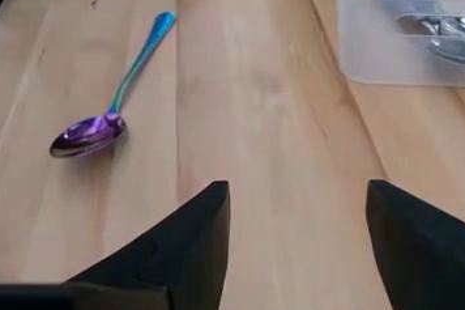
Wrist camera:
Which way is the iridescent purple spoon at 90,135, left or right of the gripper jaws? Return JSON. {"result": "left"}
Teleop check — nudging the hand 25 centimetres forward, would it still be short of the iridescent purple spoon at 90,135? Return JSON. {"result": false}
